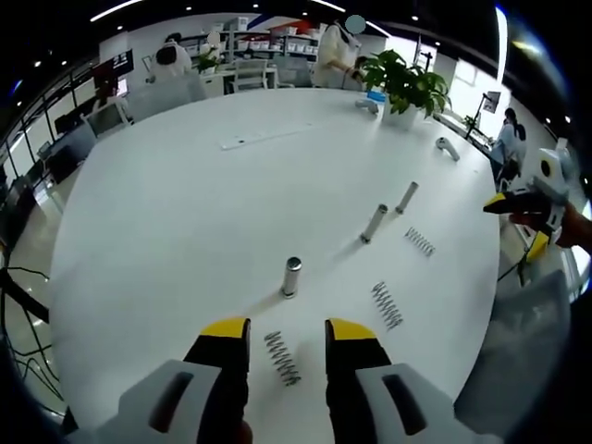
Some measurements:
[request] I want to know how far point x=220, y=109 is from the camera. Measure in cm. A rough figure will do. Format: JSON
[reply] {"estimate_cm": 58}
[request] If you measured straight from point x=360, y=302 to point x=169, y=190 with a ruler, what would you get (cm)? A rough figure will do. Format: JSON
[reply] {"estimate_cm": 33}
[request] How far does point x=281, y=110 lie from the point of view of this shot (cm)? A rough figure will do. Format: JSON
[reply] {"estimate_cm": 58}
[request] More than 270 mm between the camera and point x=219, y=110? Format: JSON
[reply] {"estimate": true}
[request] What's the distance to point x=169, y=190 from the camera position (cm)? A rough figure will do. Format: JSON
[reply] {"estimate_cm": 28}
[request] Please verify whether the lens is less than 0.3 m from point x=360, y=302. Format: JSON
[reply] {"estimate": true}
